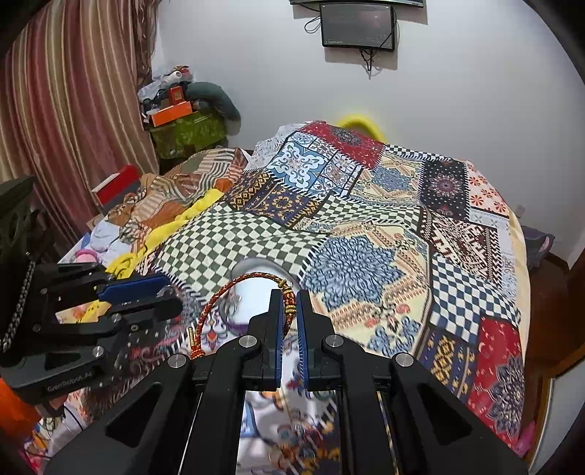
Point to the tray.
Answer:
(255, 268)

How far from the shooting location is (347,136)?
65.5 centimetres

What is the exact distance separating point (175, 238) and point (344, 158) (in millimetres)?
469

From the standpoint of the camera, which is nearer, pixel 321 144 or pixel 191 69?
pixel 321 144

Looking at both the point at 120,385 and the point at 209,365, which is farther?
the point at 120,385

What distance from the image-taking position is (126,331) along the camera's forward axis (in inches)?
4.10

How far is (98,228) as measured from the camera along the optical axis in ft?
2.234

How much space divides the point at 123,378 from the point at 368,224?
0.427 metres

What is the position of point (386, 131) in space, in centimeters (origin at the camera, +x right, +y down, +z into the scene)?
(59.6, -64.7, 112.2)

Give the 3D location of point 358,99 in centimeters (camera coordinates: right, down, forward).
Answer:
(42.6, -82.2, 106.6)

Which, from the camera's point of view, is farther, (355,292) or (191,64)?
(191,64)

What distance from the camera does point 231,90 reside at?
1.376m

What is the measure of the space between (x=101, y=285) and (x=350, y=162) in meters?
0.603

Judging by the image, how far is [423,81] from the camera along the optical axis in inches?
31.39

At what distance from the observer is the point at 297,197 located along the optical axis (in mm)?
489

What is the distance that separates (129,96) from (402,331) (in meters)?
2.045

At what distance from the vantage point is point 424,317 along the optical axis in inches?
8.20

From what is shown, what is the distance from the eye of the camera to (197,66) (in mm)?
1310
